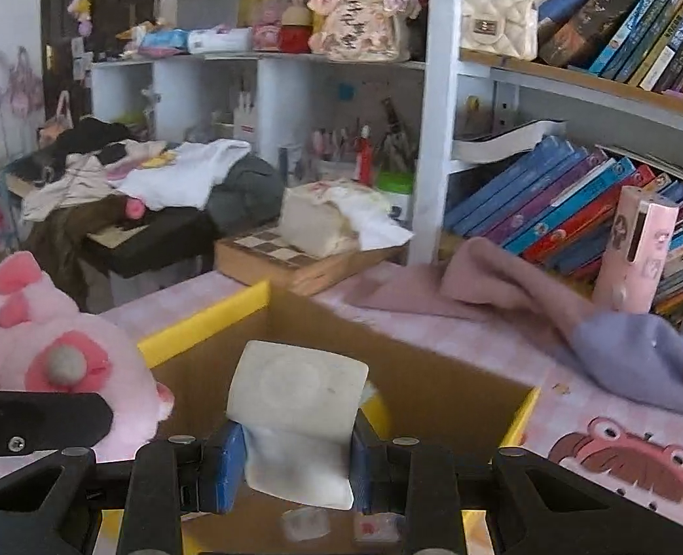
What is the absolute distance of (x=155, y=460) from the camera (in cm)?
8.1

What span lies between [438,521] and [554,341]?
53.9 cm

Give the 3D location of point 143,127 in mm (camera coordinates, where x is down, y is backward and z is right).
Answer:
(-440, -1277, -560)

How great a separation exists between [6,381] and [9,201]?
1138 mm

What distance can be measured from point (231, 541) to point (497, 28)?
0.641 meters

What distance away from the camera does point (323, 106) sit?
1056mm

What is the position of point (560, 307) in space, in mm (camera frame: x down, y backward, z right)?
(32, -527, 255)

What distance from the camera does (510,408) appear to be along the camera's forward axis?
1.007ft

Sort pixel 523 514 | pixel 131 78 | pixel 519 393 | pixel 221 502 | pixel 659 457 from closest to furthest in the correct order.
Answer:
pixel 523 514 < pixel 221 502 < pixel 519 393 < pixel 659 457 < pixel 131 78

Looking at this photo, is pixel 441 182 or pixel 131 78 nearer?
pixel 441 182

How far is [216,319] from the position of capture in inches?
14.39

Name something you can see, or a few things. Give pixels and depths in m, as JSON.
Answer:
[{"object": "yellow cardboard box", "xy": [520, 418], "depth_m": 0.274}, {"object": "white bottle", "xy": [298, 411], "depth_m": 0.120}]

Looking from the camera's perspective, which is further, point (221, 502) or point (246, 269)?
point (246, 269)

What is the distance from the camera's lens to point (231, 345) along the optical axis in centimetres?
39.0

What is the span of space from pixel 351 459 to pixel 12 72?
2.718 m

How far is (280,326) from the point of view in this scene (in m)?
0.413

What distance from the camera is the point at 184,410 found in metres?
0.364

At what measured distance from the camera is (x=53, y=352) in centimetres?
13.8
